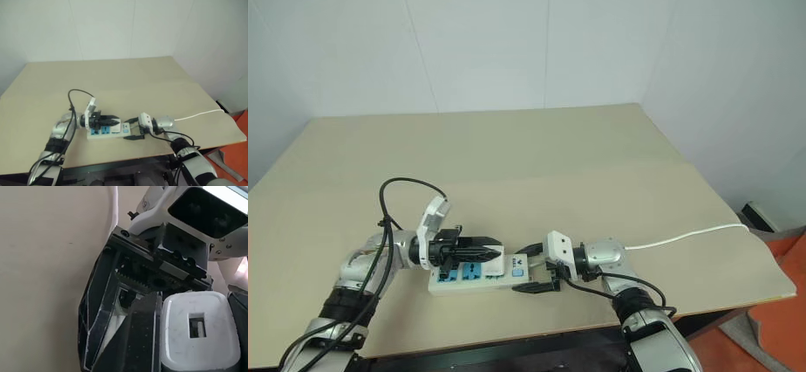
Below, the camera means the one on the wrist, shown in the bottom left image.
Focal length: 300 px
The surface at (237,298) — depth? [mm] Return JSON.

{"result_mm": 88}

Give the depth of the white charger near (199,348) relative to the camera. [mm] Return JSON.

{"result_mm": 76}

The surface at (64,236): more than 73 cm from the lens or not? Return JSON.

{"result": false}

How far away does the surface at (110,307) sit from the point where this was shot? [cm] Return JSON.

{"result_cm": 16.6}

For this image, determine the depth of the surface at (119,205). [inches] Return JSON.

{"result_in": 16.1}

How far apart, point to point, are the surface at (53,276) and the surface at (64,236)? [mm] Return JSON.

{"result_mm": 68}

